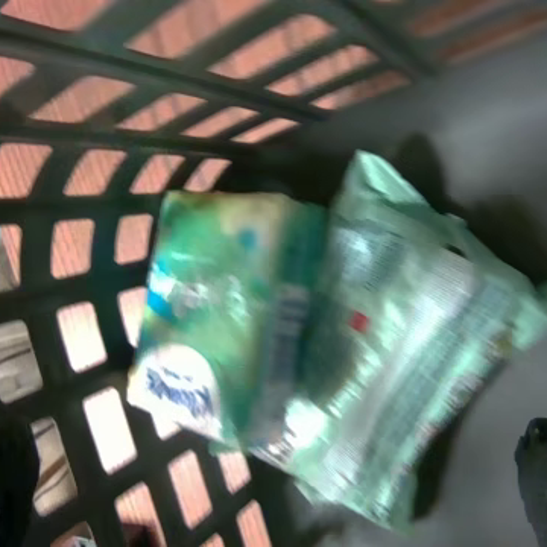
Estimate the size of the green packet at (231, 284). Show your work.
Actual size ≈ 7.0 cm
Opposite edges: (203, 434), (248, 194)
Apparent size = √((248 - 203)² + (434 - 194)²) = 244 px
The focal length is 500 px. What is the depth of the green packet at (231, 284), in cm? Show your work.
Distance = focal length · actual size / apparent size = 500 · 7.0 / 244 = 14.3 cm
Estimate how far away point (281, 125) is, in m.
0.157
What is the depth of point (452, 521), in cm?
17.9
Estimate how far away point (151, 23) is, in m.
0.082
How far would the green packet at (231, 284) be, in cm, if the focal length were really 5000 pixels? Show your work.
Distance = focal length · actual size / apparent size = 5000 · 7.0 / 244 = 143.4 cm
